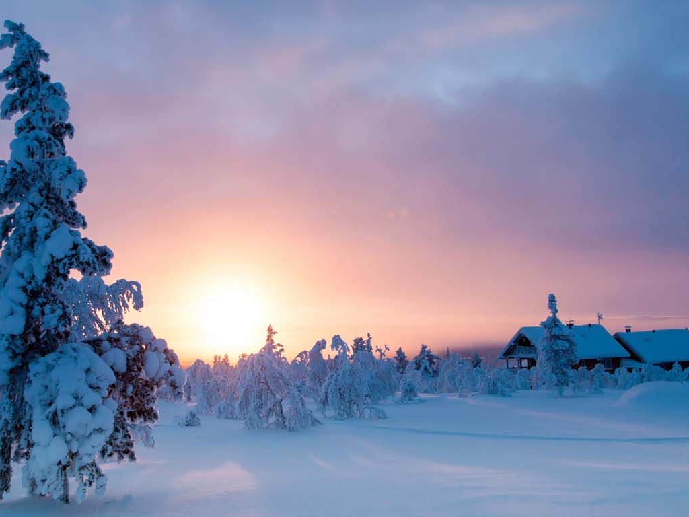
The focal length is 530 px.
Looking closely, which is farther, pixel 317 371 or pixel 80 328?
pixel 317 371

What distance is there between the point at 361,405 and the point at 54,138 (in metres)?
26.5

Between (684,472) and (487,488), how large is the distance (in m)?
5.79

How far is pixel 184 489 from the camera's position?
40.5 ft

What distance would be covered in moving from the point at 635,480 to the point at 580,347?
61528mm

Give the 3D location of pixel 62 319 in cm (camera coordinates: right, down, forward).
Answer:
(-584, 127, 1071)

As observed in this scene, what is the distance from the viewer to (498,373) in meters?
55.7

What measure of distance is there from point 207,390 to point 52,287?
1379 inches

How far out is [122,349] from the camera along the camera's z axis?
1127 centimetres

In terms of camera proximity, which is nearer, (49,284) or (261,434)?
(49,284)

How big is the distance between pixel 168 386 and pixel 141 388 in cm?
58

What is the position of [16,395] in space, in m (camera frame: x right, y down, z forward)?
(-6.74, 2.82, 10.58)

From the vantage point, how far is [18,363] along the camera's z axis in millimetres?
10406

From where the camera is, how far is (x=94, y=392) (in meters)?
9.86

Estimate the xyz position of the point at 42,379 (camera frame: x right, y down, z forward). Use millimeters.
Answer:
(-5895, 2361, 10077)

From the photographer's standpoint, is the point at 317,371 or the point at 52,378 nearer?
the point at 52,378

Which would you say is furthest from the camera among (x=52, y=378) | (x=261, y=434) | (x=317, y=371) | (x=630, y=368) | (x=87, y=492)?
(x=630, y=368)

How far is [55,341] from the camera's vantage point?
1114 cm

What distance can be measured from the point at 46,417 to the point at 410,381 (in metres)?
39.3

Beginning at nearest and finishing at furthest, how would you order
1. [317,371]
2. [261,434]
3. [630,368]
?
[261,434], [317,371], [630,368]

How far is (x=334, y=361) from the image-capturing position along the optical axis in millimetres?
37815

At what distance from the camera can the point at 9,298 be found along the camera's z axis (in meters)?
10.1

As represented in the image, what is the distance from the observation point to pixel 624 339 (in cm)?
7374
